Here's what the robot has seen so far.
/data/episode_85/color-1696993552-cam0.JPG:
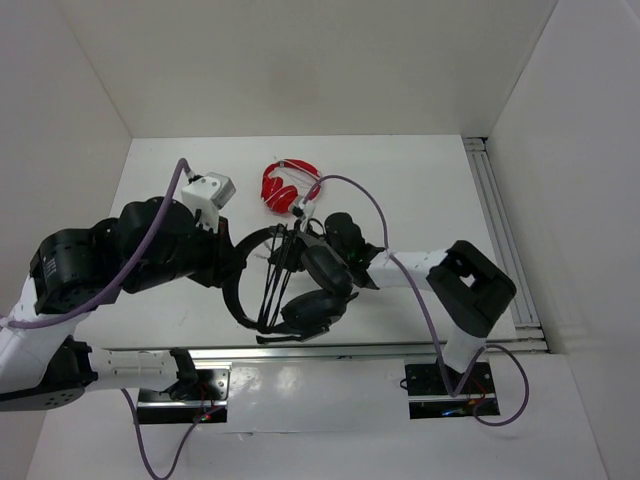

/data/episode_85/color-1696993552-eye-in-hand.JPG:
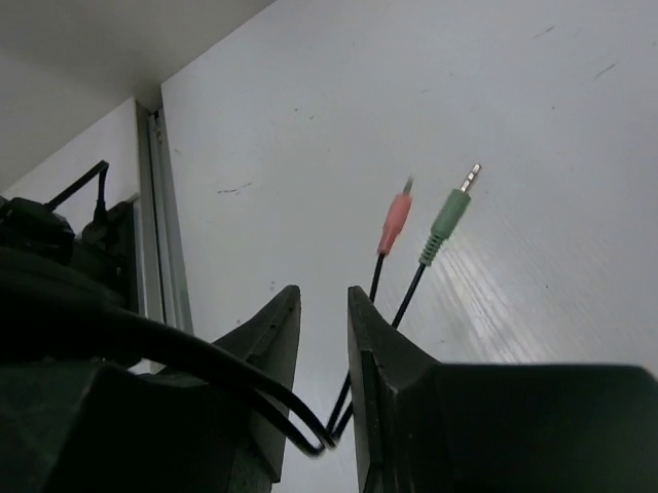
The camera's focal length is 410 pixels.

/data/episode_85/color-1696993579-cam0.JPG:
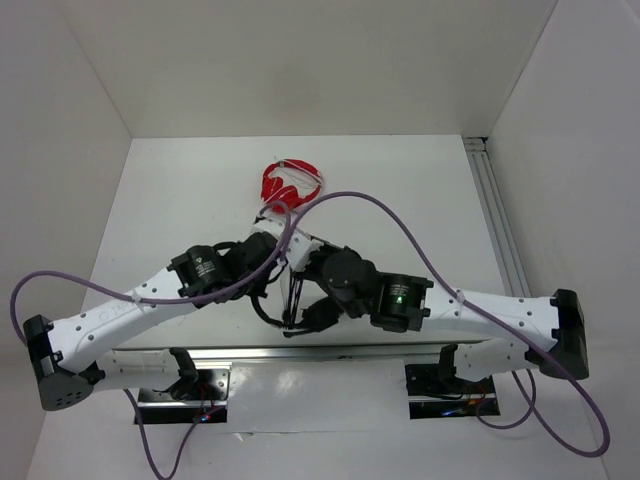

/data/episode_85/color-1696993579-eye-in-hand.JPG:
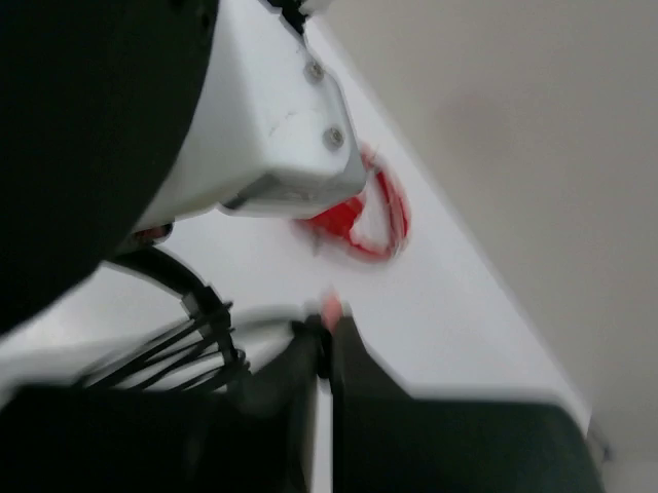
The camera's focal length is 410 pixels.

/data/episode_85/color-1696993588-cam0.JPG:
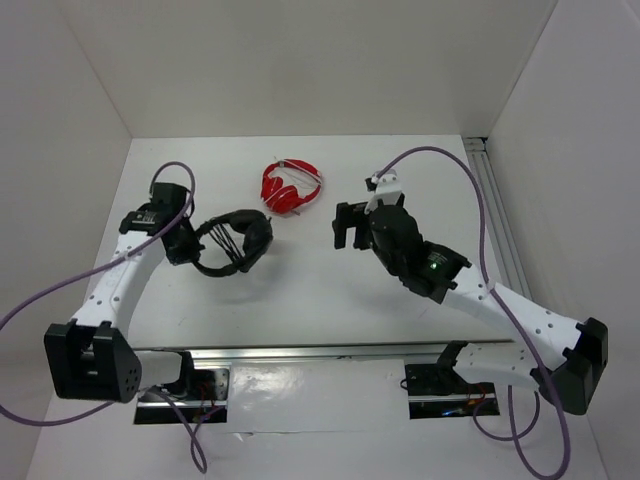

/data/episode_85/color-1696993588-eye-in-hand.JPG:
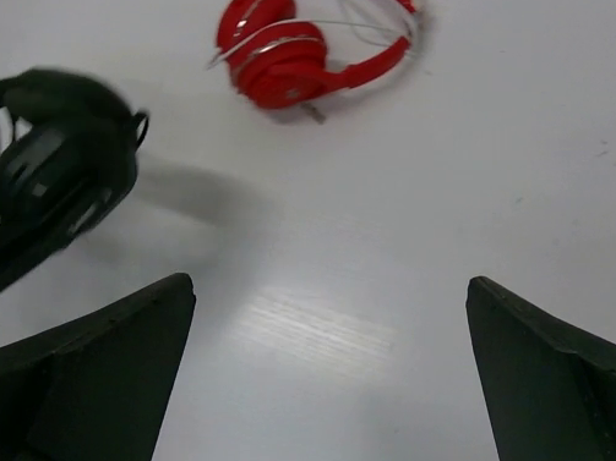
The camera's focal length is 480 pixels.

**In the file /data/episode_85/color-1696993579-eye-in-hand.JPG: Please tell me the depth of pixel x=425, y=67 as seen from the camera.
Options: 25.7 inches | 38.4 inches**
25.7 inches

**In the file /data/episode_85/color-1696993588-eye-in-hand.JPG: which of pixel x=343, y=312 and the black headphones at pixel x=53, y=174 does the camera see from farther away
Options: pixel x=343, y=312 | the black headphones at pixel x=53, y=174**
pixel x=343, y=312

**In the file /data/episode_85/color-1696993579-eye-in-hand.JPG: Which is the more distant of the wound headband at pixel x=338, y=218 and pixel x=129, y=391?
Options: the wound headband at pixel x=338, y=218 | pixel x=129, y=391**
the wound headband at pixel x=338, y=218

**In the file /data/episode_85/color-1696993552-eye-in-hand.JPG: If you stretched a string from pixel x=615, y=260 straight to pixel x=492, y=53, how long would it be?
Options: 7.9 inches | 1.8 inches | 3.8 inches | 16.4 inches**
7.9 inches

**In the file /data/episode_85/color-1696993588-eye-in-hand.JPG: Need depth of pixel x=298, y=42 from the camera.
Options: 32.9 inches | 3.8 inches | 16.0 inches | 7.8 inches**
16.0 inches

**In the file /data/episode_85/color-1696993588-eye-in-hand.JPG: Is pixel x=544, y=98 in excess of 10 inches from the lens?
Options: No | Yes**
Yes

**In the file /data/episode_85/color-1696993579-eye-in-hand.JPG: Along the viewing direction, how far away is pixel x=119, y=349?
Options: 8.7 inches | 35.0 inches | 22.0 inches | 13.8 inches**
13.8 inches

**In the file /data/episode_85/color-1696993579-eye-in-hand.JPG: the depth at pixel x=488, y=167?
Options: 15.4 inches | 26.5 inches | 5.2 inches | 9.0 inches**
26.5 inches

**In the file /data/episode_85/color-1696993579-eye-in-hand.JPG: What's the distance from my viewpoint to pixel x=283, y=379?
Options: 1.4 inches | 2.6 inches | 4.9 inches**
2.6 inches

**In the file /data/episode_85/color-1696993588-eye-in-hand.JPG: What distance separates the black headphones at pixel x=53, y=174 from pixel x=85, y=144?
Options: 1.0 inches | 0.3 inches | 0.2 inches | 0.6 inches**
1.0 inches

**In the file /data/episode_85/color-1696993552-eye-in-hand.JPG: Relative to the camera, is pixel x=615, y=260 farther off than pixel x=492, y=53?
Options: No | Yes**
No

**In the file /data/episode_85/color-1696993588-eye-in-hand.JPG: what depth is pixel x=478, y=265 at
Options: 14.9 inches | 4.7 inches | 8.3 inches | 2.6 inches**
14.9 inches

